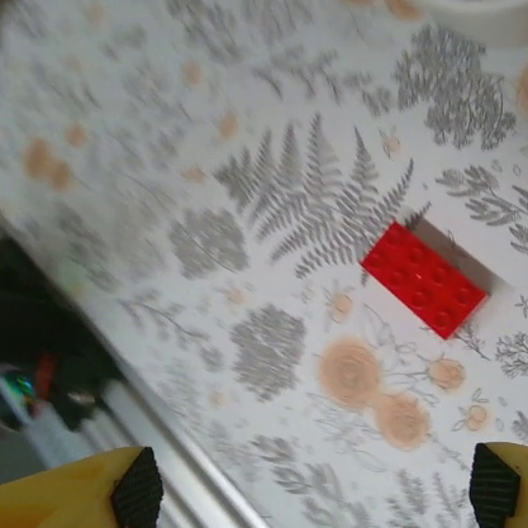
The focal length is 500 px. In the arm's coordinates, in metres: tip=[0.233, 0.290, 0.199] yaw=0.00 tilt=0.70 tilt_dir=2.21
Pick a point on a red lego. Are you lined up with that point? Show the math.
Red lego: pixel (412, 271)
Going straight down, the gripper lands at: (473, 378)
Gap right in the image ≈ -0.026 m
Gap up in the image ≈ 0.057 m
Image right, in the arm's axes = (cos(yaw), sin(yaw)) = (cos(0.00), sin(0.00)) = (1.000, 0.000)
Image up, in the arm's axes = (-sin(yaw), cos(yaw)) = (0.000, 1.000)
Move = gap right × image right + gap up × image up = -0.026 × (1.000, 0.000) + 0.057 × (0.000, 1.000) = (-0.026, 0.057) m
Target = tip + move = (0.233, 0.290) + (-0.026, 0.057) = (0.207, 0.347) m
Length of the move = √((-0.026)² + 0.057²) = 0.063 m
Lined up (within 0.02 m)? 0.063 ≥ 0.02, so no
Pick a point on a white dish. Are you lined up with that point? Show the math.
White dish: pixel (502, 12)
Going straight down, the gripper lands at: (473, 378)
Gap right in the image ≈ 0.031 m
Gap up in the image ≈ 0.160 m
Image right, in the arm's axes = (cos(yaw), sin(yaw)) = (cos(0.00), sin(0.00)) = (1.000, 0.000)
Image up, in the arm's axes = (-sin(yaw), cos(yaw)) = (0.000, 1.000)
Move = gap right × image right + gap up × image up = 0.031 × (1.000, 0.000) + 0.160 × (0.000, 1.000) = (0.031, 0.160) m
Target = tip + move = (0.233, 0.290) + (0.031, 0.160) = (0.264, 0.450) m
Length of the move = √(0.031² + 0.160²) = 0.163 m
Lined up (within 0.02 m)? 0.163 ≥ 0.02, so no
